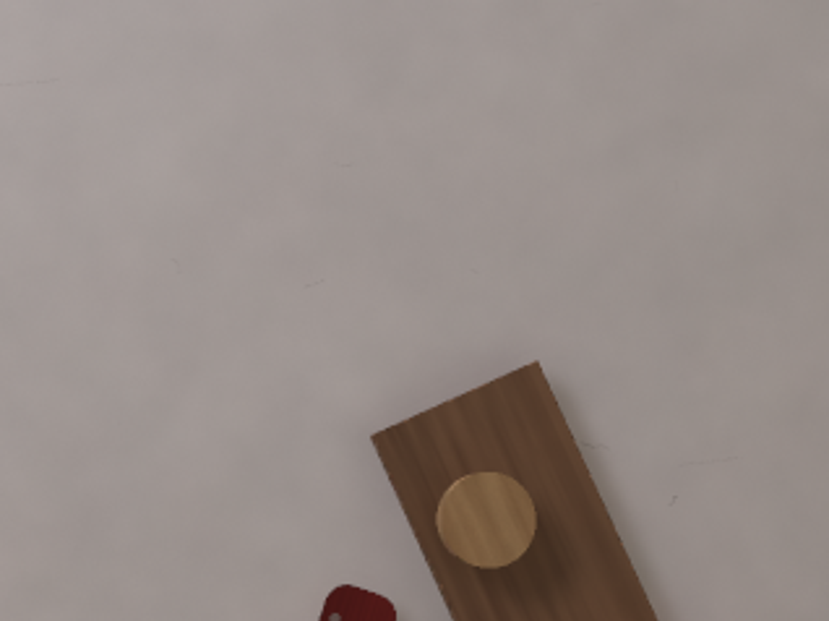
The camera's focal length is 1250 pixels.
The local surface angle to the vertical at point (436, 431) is 90°.
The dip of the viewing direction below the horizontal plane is 78°.
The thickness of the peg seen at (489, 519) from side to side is 3 cm.
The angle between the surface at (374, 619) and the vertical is 90°.
